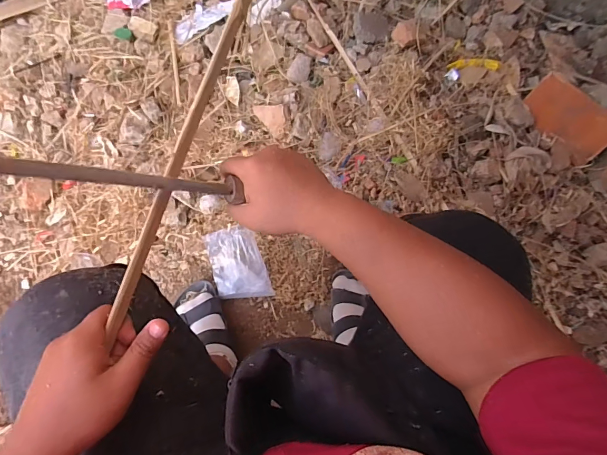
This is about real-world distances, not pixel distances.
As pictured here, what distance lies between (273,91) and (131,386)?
2.443 feet

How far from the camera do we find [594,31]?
3.238 ft

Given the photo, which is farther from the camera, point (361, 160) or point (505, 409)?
point (361, 160)

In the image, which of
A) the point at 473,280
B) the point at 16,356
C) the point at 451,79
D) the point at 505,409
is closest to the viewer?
the point at 505,409

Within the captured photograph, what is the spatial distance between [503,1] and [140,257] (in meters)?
1.13

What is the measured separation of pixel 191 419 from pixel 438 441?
246mm

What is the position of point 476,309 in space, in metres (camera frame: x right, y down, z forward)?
(0.139, 0.065, 0.298)

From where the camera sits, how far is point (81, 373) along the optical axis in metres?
0.31

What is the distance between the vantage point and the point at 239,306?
81.5cm

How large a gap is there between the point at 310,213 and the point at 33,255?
784 millimetres

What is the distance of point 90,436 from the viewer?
0.30 meters

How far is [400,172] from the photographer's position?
0.84 metres

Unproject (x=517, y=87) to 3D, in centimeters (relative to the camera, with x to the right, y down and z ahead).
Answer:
(52.6, -34.6, 88.9)

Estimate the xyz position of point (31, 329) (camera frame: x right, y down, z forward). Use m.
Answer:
(-0.261, 0.097, 0.372)

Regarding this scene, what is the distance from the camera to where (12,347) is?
1.210ft

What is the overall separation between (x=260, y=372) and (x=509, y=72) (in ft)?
3.09

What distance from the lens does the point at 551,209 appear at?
806 mm

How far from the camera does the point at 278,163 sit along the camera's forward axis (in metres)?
0.38

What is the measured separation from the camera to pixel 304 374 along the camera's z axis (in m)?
0.35

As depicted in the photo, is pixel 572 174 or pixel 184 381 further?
pixel 572 174

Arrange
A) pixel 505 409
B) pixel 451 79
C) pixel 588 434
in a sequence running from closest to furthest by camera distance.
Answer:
pixel 588 434 → pixel 505 409 → pixel 451 79

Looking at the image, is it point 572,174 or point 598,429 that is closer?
point 598,429

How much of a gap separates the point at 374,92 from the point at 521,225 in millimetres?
449
